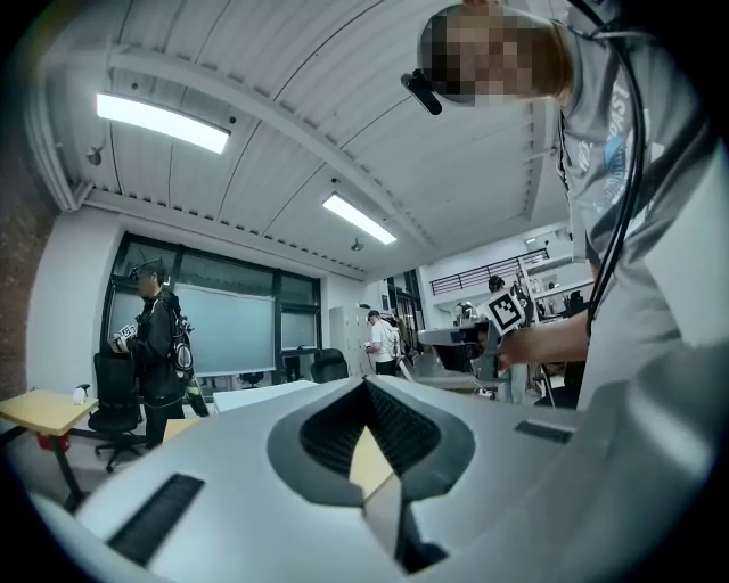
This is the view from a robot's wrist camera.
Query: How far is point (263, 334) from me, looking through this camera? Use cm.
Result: Depth: 266.5 cm.
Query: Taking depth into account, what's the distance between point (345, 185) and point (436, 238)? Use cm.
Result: About 217.0 cm apart.
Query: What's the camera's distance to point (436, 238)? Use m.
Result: 3.223 m or so.
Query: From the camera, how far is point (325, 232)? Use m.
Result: It's about 2.741 m away.
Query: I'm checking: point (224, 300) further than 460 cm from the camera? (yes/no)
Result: no
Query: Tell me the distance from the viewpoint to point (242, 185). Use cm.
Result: Maybe 154.0 cm.
